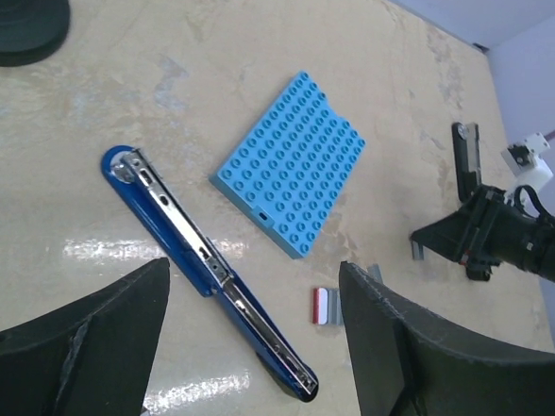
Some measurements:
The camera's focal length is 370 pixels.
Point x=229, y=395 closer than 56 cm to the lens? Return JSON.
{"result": true}
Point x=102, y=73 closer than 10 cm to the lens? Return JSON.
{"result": false}
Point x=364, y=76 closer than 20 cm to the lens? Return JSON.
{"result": false}
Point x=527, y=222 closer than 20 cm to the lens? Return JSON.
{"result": false}
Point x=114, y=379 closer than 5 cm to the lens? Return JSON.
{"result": false}
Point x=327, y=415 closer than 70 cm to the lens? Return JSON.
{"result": true}
